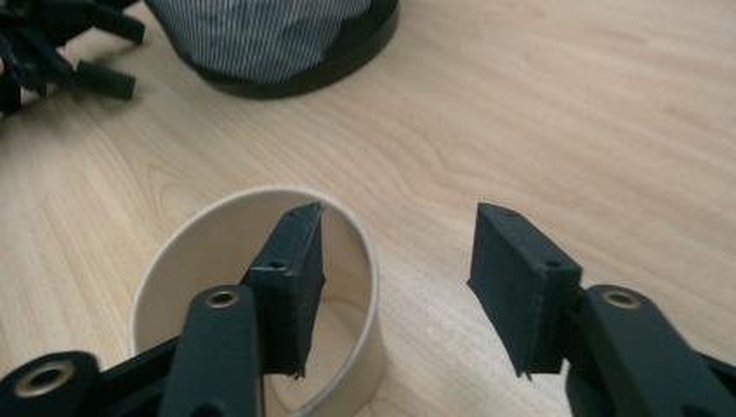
[request] Point to the cup, then give the depth in m. If something is missing from the image, reply 'skip'.
[reply] (174, 252), 0.13 meters
[request] Who's closer to the camera, the spot at pixel (228, 152) or the spot at pixel (176, 70)?
[reply] the spot at pixel (228, 152)
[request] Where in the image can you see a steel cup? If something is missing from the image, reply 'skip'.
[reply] skip
